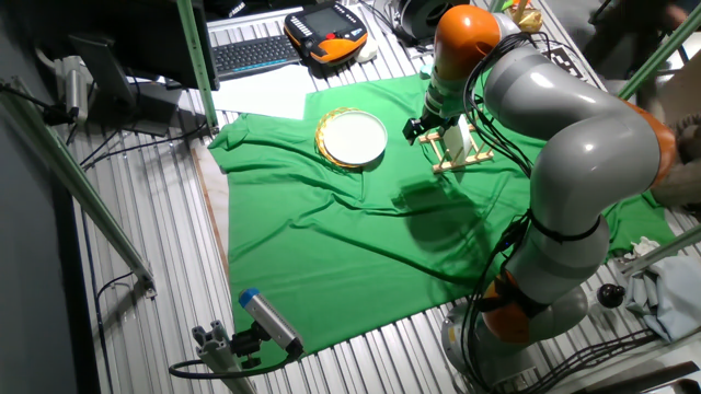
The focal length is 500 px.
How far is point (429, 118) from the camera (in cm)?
120.9
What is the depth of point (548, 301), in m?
0.893
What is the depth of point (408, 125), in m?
1.249
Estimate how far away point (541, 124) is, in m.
0.832
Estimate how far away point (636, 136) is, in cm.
70.1
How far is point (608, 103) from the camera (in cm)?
77.6
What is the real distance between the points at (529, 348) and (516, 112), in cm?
46.5
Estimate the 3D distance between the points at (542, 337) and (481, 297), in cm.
13.4
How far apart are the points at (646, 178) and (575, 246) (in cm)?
15.1
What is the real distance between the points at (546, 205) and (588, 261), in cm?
15.2
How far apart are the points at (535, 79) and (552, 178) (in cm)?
19.8
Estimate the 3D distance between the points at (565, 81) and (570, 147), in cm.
16.1
